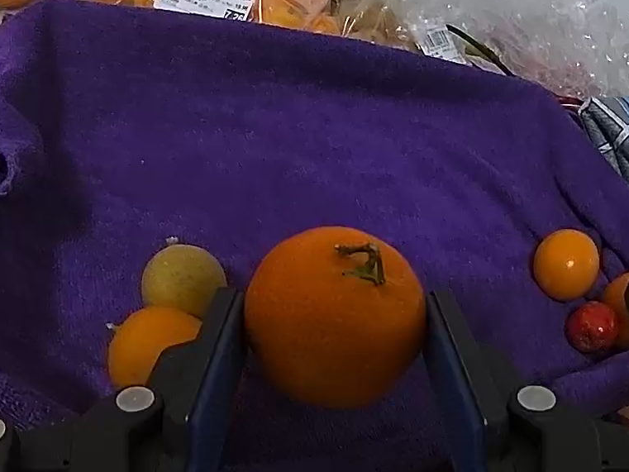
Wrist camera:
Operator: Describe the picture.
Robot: A black two-fingered gripper is around an orange fruit with a green stem, above a purple cloth with several smaller round fruits on it and clear plastic packaging behind.
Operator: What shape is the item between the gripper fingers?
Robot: Round, slightly flattened
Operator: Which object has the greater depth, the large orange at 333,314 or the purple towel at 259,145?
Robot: The purple towel.
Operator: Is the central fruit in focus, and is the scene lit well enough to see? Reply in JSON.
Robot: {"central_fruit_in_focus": true, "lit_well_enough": true}
